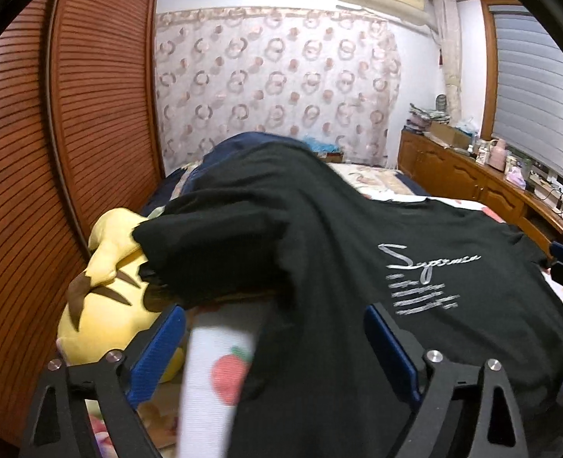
camera-nearest of the black T-shirt at pixel <318, 254> and the yellow plush toy at pixel <105, 285>: the black T-shirt
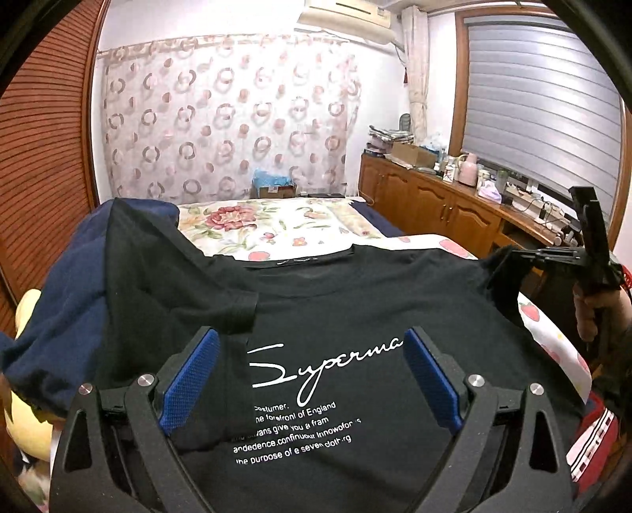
camera-nearest of the wooden cabinet at pixel <435, 205> and the flowered sheet at pixel <277, 225>: the flowered sheet
